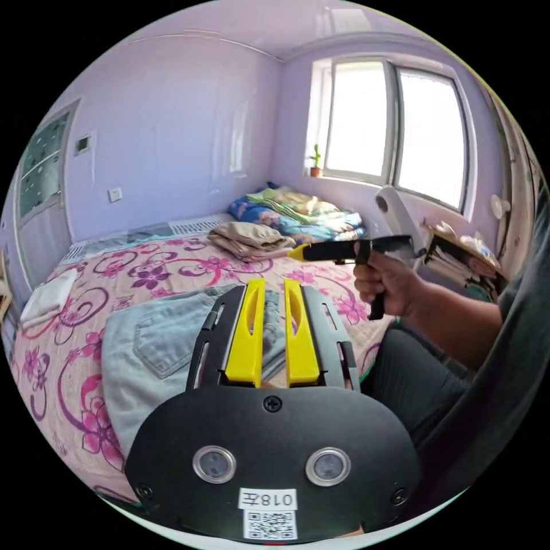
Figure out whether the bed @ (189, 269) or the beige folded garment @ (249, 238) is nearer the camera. bed
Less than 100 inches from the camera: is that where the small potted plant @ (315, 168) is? Yes.
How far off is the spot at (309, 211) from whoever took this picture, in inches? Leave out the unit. 41.0
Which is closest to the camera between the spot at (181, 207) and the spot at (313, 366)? spot at (313, 366)
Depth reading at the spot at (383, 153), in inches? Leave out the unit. 35.6
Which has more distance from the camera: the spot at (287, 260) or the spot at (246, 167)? spot at (246, 167)
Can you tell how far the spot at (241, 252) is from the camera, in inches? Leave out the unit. 26.3
